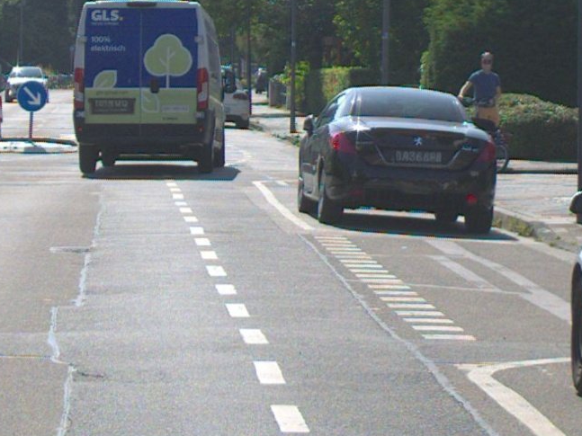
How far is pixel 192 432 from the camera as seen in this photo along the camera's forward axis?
1289 cm

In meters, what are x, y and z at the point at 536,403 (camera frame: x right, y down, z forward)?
(1.13, 0.85, 14.35)

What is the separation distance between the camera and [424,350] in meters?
16.7

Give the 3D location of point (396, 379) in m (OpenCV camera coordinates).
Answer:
(0.51, 0.79, 15.21)

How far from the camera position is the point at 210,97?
45.1 metres

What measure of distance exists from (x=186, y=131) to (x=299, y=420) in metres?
31.9

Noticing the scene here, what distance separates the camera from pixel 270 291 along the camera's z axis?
20.6 metres

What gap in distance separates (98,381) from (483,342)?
308 centimetres

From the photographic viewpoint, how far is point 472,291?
69.8 feet

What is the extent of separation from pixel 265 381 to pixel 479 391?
1.04 metres

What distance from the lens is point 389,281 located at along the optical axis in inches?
863

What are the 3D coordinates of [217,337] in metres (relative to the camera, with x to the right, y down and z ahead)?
(-0.41, 0.65, 16.97)

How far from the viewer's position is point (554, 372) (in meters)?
15.9

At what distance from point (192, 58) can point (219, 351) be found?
29.0 m

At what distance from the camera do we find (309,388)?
14.6m

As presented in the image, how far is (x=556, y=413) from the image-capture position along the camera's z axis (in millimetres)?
13952
